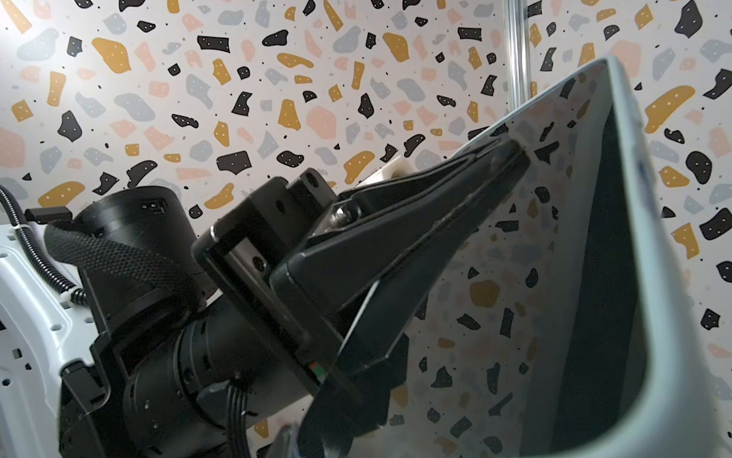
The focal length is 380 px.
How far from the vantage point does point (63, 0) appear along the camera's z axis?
567 millimetres

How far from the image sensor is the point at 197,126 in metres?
0.646

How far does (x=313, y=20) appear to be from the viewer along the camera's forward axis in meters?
0.702

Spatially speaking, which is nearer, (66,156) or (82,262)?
(82,262)

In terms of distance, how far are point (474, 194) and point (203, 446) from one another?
16.0 cm

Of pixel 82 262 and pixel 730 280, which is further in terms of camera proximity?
pixel 730 280

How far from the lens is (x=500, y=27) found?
0.805 meters

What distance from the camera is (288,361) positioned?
0.451 feet

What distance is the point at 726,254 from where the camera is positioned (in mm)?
546

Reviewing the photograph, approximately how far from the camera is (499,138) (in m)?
0.130

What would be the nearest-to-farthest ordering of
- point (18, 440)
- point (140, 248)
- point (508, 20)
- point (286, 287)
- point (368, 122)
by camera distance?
point (286, 287)
point (140, 248)
point (18, 440)
point (368, 122)
point (508, 20)

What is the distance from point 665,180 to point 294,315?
0.675 m

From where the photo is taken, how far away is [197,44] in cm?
64.0

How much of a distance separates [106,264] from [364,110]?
622 millimetres

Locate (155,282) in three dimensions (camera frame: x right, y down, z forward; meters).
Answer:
(-0.100, 0.023, 0.177)

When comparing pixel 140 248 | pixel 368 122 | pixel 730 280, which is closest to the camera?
pixel 140 248

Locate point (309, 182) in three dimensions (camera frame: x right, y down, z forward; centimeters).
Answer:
(-2.5, -1.9, 16.5)

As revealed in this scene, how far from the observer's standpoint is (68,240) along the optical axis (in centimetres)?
18.4

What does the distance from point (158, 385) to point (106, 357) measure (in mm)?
42

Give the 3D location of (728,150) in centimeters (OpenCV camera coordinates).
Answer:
(47.2, -9.6, 52.7)

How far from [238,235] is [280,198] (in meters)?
0.024

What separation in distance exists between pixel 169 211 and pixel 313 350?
11.6cm

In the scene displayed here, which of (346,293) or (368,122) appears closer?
(346,293)
